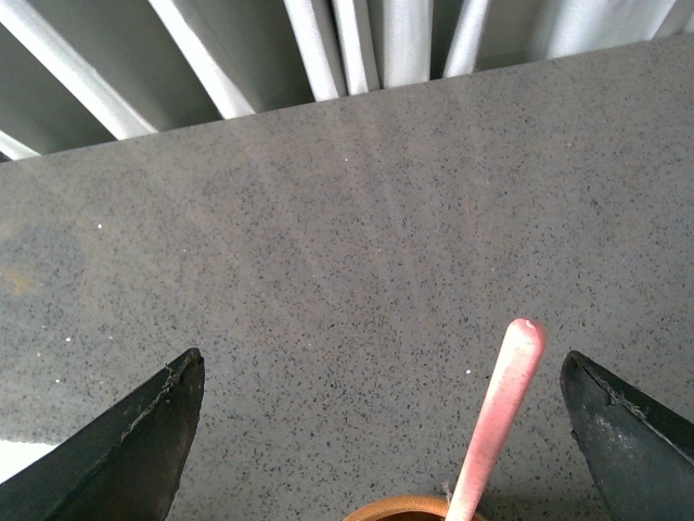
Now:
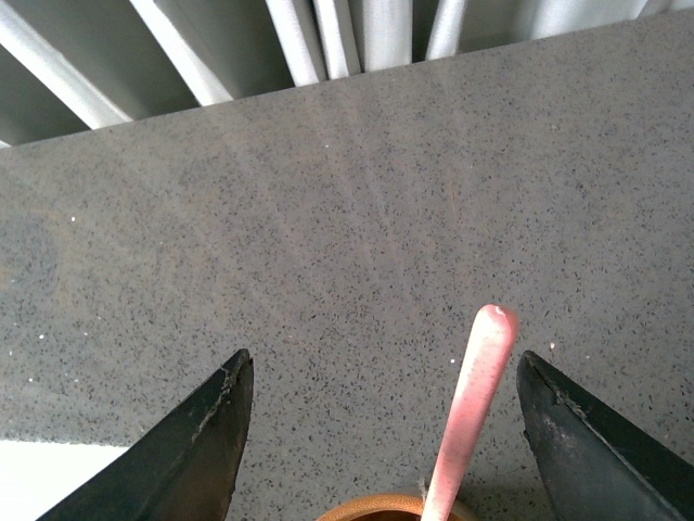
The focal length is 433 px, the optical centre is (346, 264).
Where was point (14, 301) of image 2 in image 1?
[42, 304]
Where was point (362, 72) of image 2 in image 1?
[381, 88]
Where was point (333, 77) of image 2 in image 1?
[353, 93]
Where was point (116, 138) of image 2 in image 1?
[142, 149]
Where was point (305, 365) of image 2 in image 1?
[323, 372]
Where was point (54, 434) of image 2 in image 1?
hidden
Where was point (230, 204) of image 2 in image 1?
[251, 215]
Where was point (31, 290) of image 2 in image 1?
[59, 294]
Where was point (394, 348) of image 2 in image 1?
[410, 358]
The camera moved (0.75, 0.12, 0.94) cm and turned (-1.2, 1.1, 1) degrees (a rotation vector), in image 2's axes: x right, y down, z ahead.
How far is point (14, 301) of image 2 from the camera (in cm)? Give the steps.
In image 1: (42, 304)
Lens distortion: small
With the camera's turn undone = (42, 304) rotated by (1.2, -1.1, -1) degrees = (31, 301)
Shift in x = 31 − 14 = 17 px
Pixels from centre = 31 − 346 = -315 px
Depth = (focal length × move right − pixels from centre × move ahead) ÷ shift = (433 × 0.75 − (-315) × 0.94) ÷ 17 = (324.75 − (-296.1)) ÷ 17 = 620.85 ÷ 17 = 36.5 cm
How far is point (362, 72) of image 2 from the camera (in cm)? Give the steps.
In image 1: (381, 88)
Lens distortion: small
With the camera's turn undone = (381, 88) rotated by (1.2, -1.1, -1) degrees = (370, 77)
Shift in x = 370 − 362 = 8 px, too small to triangulate
Depth ≈ 41.6 cm
